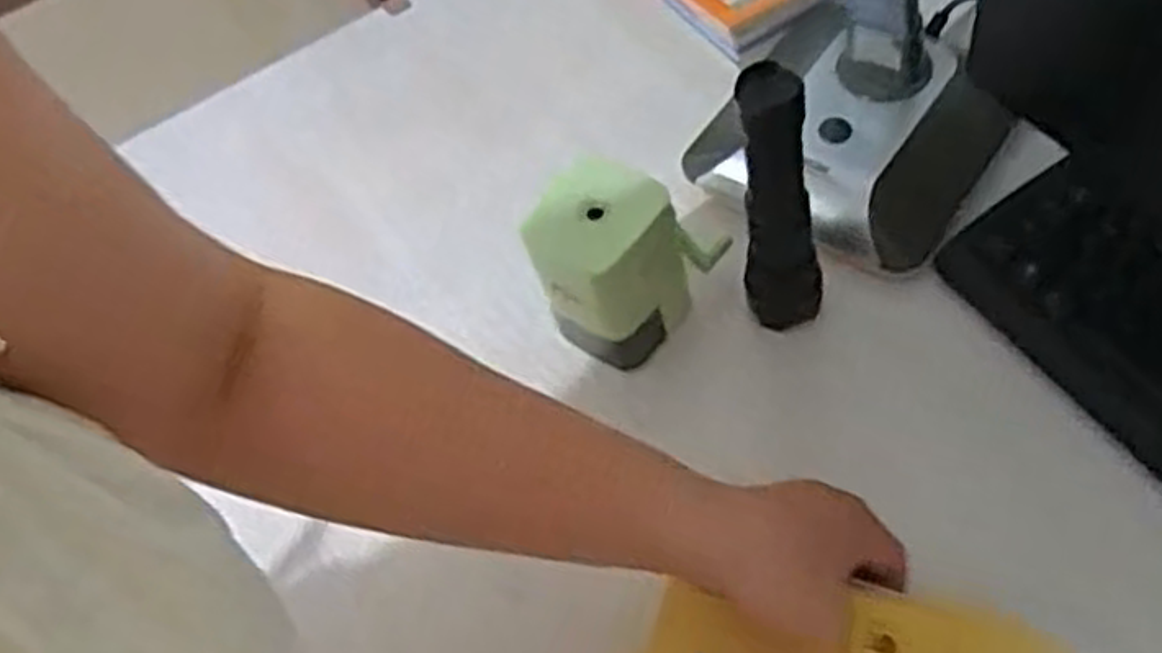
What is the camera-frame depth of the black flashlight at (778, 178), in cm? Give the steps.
Edges: (770, 59), (785, 331)
Real size parallel to the image plane ≈ 13.9 cm
Size in pixels = sqrt((785 - 770)^2 + (331 - 59)^2) = 272 px
Focal length ≈ 1100 px
Depth = focal length * real size / size in pixels = 1100 * 13.9 / 272 = 56.2 cm
